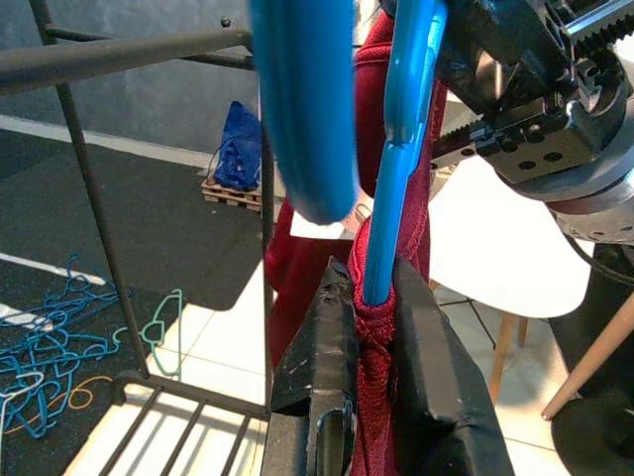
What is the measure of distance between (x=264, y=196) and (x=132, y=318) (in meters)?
0.42

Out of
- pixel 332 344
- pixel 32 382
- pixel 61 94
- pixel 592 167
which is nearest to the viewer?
pixel 332 344

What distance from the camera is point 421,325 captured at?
7.1 centimetres

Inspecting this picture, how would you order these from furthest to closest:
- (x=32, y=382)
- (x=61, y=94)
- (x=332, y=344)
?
(x=32, y=382) > (x=61, y=94) > (x=332, y=344)

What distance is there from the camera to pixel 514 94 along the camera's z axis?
16.4 centimetres

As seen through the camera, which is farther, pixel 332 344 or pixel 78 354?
pixel 78 354

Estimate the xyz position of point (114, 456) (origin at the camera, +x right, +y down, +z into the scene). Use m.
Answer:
(-0.390, 0.415, 0.757)

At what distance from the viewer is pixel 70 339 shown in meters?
1.03

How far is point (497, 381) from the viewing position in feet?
3.50

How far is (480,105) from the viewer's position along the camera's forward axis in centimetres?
16.9

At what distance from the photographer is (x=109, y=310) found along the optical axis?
3.653 feet

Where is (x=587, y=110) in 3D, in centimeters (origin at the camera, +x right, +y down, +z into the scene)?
(10.9, -5.2, 16.2)

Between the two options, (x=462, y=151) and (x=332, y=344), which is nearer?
(x=332, y=344)

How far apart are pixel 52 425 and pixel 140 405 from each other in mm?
173

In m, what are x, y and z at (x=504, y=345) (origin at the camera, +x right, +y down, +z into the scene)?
(0.488, 0.286, 1.058)

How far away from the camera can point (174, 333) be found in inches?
43.03

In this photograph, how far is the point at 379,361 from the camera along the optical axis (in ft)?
0.26

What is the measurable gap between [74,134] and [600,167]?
73.2 cm

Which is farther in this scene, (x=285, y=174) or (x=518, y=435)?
(x=518, y=435)

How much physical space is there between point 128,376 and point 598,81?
3.213ft

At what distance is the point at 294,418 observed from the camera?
62 mm

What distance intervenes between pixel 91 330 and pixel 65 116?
62.9 centimetres

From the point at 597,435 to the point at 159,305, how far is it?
3.980 feet
